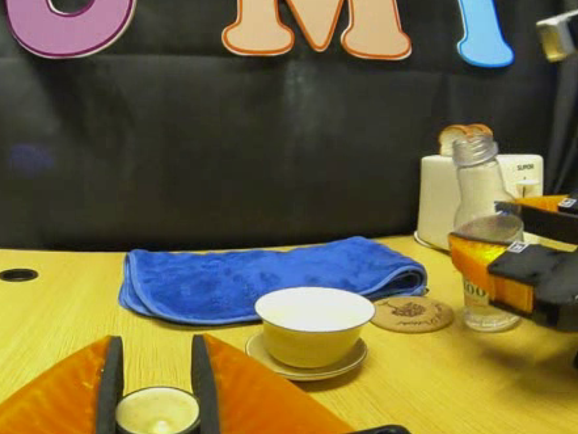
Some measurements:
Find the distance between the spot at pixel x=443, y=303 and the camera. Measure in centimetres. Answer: About 43.7 cm.
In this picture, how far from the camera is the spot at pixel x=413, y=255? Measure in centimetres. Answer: About 64.3 cm.
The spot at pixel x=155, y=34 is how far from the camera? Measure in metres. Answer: About 0.535 m.
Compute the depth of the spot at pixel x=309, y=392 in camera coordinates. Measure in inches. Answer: About 10.7 in.
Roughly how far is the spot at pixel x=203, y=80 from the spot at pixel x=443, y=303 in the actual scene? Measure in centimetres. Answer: About 46.8 cm.
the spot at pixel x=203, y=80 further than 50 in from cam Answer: Nope.
